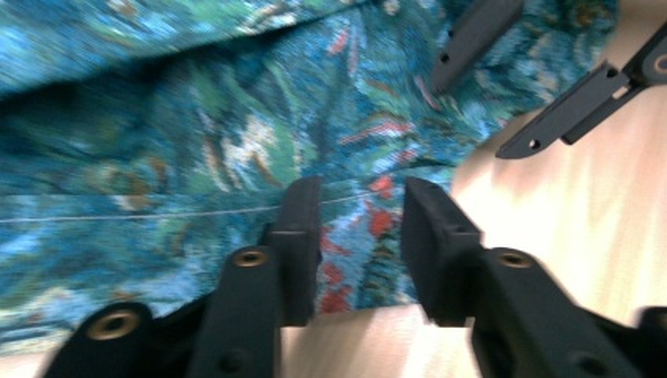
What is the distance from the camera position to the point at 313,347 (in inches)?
3.96

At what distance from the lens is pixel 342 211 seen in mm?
113

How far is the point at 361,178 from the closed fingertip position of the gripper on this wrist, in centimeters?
1.1

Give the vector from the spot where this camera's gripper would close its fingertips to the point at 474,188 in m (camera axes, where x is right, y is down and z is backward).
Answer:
(0.043, -0.008, -0.015)

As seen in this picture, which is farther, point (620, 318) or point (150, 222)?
point (620, 318)

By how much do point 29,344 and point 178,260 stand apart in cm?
4.0

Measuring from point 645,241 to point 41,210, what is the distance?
8.32 inches

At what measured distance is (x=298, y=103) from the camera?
11.6 centimetres

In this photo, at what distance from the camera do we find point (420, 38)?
130 mm

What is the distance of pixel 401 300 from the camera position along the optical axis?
10.9cm

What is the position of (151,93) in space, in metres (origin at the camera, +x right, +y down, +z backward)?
(-0.058, -0.030, -0.107)

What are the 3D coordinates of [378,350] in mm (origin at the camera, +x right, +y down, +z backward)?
(14, 49, -104)

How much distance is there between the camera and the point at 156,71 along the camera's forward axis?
10.7 centimetres

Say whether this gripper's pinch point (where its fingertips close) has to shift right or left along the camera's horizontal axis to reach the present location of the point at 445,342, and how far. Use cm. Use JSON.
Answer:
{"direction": "right", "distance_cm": 2.6}

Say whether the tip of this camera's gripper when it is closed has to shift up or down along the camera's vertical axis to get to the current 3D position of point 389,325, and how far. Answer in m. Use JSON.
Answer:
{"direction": "down", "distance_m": 0.035}

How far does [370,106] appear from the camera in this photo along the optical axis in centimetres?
12.1

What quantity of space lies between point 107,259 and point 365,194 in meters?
0.078

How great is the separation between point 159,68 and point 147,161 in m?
0.030

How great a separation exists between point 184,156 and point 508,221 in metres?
0.116

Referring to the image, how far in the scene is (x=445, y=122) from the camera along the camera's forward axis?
129 mm

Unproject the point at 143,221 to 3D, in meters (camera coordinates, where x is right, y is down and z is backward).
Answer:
(-0.056, 0.009, -0.101)

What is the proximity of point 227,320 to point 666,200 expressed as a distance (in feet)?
0.599

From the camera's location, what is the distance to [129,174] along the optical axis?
0.337 ft
